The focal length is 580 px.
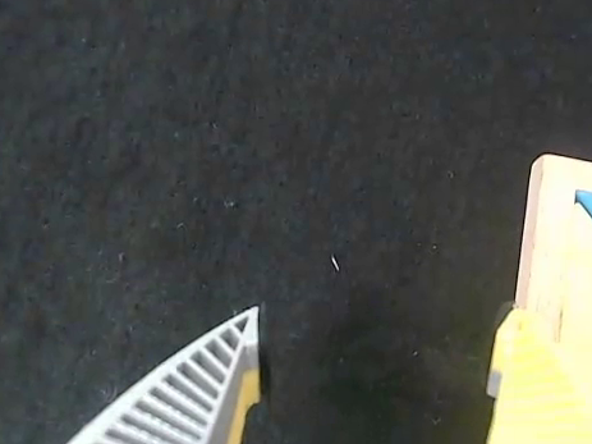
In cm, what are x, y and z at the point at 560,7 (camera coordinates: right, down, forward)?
(8.6, -7.0, 19.2)

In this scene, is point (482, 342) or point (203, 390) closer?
point (203, 390)

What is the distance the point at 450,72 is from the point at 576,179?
0.165 feet

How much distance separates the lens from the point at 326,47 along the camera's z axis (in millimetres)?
186

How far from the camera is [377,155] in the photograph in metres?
0.178

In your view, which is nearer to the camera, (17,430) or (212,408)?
(212,408)

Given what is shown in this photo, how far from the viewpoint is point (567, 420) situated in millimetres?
96

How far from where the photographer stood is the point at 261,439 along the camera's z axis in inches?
6.20

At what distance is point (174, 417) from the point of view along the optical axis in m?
0.095

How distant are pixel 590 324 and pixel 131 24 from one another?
0.165m

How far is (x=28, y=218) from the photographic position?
170mm

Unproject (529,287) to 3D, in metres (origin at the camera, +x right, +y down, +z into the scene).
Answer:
(0.067, 0.019, 0.168)

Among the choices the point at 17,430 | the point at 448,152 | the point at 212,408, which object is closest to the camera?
the point at 212,408

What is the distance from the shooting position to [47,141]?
17.6 centimetres

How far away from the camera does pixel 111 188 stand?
0.173 metres

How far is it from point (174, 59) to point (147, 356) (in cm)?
9.1

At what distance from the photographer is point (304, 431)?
15.8 centimetres

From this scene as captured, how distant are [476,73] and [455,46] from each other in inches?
0.44

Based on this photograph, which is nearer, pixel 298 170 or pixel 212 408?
pixel 212 408

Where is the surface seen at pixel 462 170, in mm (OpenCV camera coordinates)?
(51, -16, 178)

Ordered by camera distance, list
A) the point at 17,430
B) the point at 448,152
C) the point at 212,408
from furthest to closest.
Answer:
the point at 448,152, the point at 17,430, the point at 212,408

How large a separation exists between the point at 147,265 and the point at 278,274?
0.038 meters

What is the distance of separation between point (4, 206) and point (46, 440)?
0.067 m
